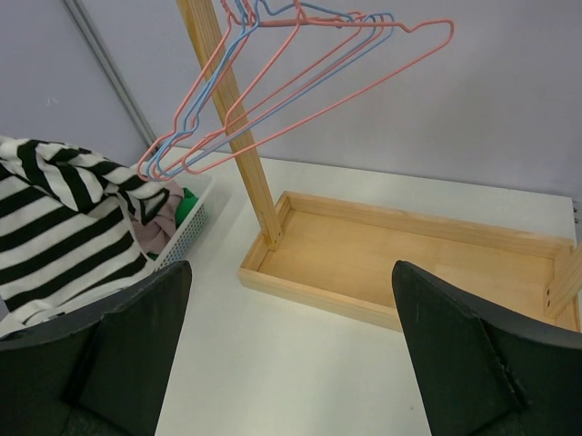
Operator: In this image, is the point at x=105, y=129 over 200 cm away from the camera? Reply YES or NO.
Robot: NO
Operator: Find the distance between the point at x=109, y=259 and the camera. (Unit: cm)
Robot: 52.3 cm
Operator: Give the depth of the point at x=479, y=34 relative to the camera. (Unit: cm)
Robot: 58.5 cm
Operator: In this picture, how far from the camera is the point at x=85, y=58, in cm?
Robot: 89.3 cm
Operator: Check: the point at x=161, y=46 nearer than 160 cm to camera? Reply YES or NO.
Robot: YES
